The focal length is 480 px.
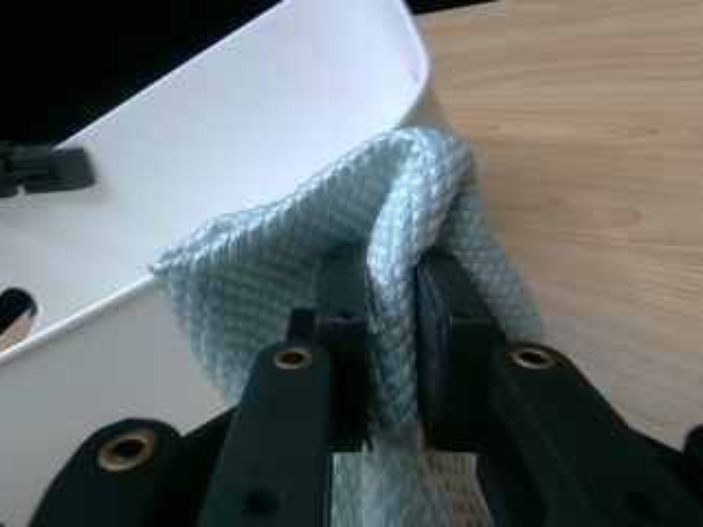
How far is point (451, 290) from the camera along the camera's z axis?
0.268 ft

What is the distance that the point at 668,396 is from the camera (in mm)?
179

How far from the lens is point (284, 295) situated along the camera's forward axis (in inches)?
3.98

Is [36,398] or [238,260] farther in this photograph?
[36,398]

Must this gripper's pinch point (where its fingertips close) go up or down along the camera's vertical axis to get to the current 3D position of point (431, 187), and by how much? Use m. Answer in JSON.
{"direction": "up", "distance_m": 0.022}

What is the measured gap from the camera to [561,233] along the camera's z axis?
25.1cm

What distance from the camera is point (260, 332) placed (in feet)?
0.332

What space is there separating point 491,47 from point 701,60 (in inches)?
6.78

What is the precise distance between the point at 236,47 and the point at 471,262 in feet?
0.680

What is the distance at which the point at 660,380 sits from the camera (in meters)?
0.184

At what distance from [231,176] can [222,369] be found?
0.207 meters

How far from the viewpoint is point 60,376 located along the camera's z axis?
134 millimetres

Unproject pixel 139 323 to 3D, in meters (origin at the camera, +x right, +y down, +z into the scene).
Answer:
(-0.056, 0.016, 0.124)

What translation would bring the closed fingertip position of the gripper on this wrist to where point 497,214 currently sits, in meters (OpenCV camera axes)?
(0.080, -0.035, 0.170)

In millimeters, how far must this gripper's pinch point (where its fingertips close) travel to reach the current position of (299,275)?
21

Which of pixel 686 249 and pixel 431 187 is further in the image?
pixel 686 249

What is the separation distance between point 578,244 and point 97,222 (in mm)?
281

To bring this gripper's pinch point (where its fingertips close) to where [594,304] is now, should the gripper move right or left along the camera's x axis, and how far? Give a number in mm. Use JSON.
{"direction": "right", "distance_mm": 103}

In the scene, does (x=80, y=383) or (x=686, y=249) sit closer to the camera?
(x=80, y=383)

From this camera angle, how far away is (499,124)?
0.340 meters

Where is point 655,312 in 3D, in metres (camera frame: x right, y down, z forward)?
(0.127, 0.021, 0.202)

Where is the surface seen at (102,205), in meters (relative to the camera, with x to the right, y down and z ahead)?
(-0.156, -0.036, 0.293)

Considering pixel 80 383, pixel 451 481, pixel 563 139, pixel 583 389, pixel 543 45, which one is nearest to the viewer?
pixel 583 389

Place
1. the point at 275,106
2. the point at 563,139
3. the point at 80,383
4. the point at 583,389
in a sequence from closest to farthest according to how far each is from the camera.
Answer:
the point at 583,389
the point at 80,383
the point at 275,106
the point at 563,139

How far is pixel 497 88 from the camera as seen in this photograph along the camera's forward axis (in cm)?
37.1

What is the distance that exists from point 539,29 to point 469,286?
40.0cm

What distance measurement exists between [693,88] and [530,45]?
0.487 feet
